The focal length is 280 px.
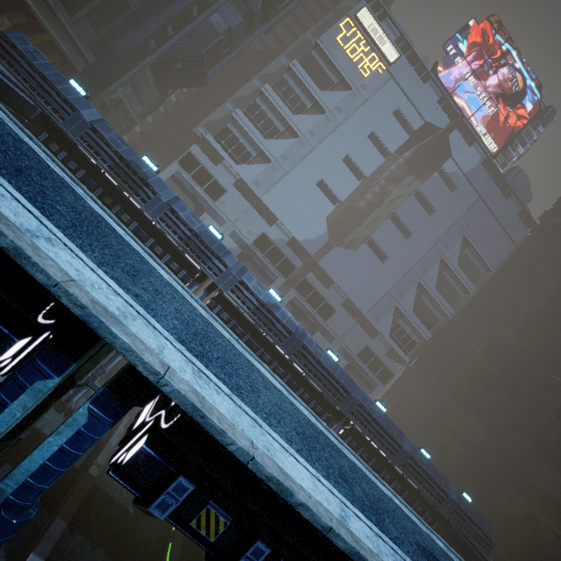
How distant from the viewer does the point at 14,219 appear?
2.81m

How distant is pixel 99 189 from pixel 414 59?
5552cm

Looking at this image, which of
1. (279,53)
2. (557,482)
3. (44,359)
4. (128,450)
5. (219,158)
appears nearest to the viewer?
(44,359)

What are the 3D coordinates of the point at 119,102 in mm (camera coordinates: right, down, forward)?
(-20285, -22496, 35375)

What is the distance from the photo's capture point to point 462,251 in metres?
50.8

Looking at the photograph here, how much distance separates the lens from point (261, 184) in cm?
4322

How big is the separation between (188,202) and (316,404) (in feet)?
111

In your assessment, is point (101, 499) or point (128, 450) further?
point (101, 499)

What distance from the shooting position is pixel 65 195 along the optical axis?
4.95m

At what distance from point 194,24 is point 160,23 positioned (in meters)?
5.01

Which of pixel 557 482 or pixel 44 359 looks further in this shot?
pixel 557 482

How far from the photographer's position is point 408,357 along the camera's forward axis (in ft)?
173

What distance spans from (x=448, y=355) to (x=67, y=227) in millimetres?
59111

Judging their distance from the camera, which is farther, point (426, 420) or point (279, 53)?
point (279, 53)

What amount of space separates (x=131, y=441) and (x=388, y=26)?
6368cm

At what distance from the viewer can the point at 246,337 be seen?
18.5m

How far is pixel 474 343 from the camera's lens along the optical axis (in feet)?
169

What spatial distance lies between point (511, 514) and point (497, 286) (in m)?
38.1

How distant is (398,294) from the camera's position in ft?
159

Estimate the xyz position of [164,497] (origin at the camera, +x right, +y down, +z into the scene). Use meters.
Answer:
(-1.36, 2.54, 3.29)

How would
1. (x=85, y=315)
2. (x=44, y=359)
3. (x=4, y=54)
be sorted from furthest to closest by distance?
(x=4, y=54)
(x=44, y=359)
(x=85, y=315)

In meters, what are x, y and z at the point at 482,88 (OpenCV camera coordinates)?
(35.52, -33.83, 49.31)

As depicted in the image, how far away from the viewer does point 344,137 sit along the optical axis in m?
45.3
